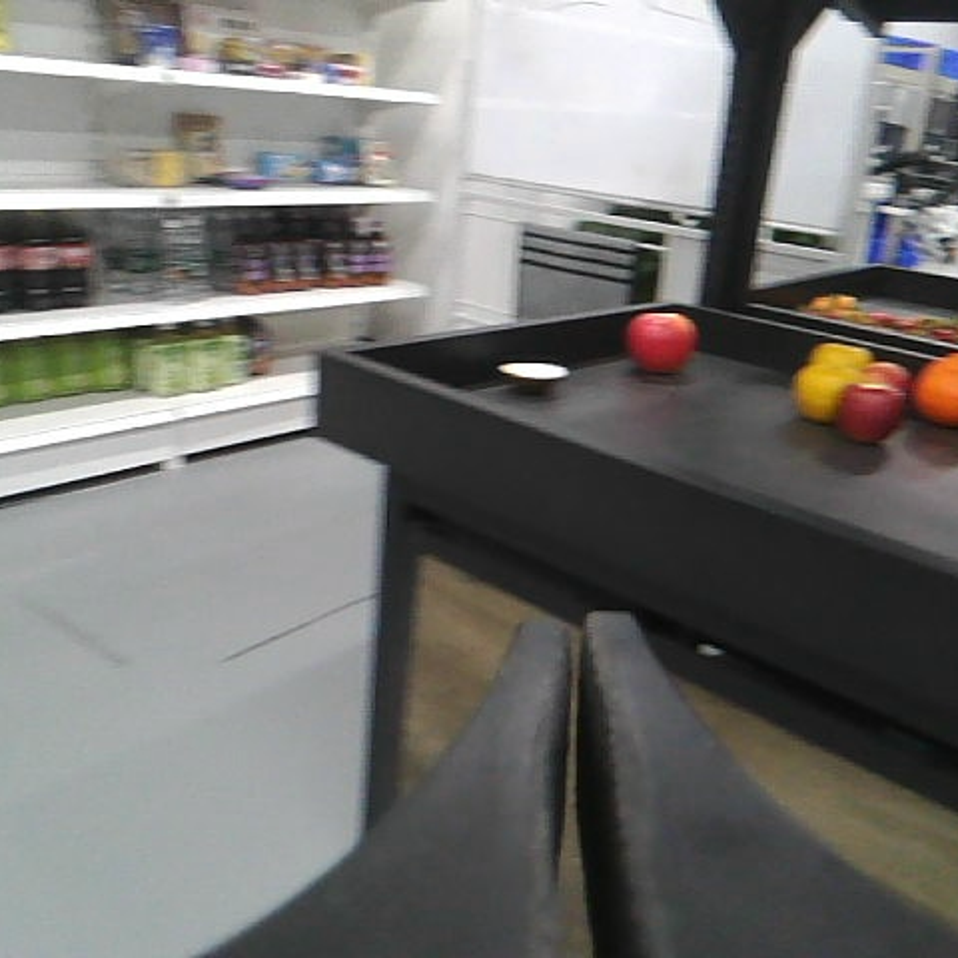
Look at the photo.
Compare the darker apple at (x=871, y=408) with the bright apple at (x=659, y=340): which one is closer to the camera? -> darker apple
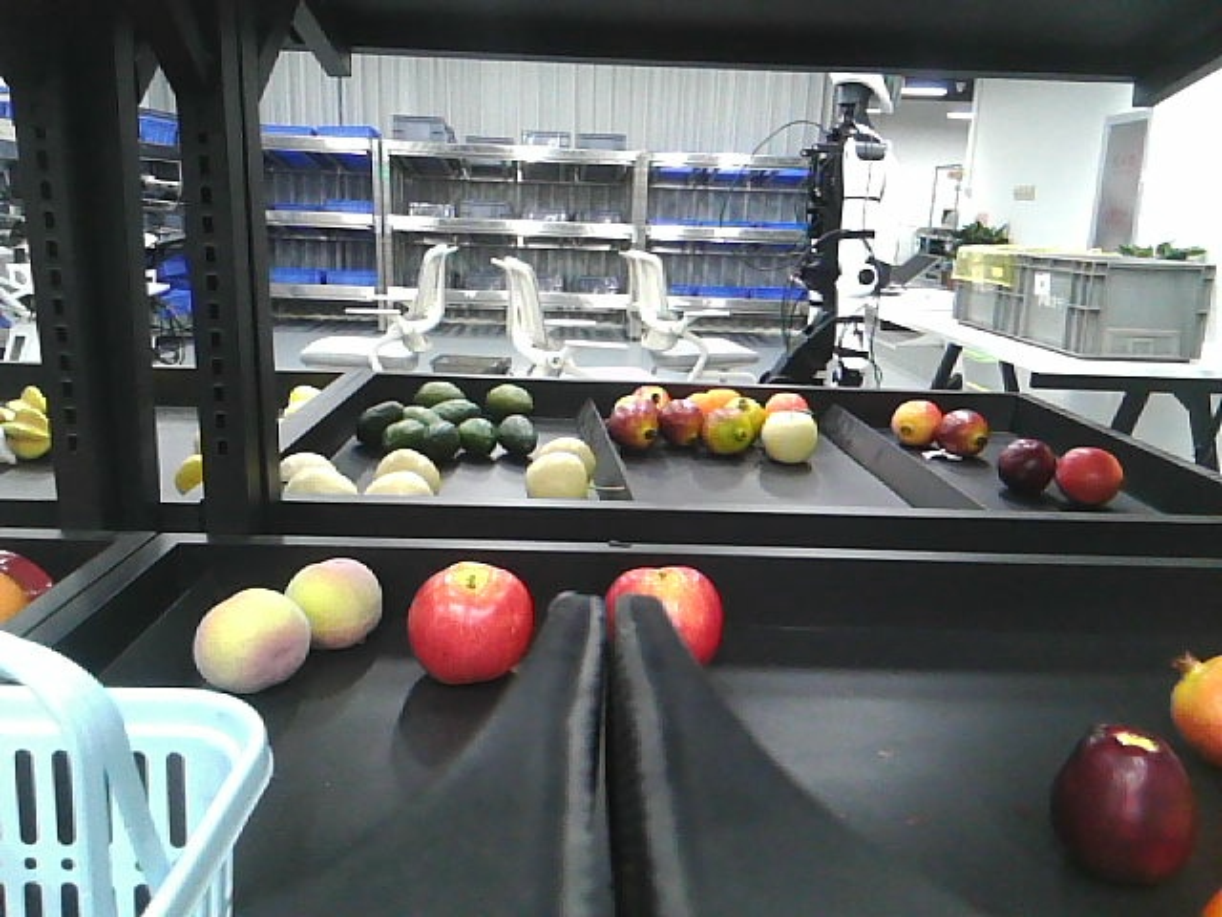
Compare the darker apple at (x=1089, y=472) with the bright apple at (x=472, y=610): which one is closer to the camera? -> bright apple
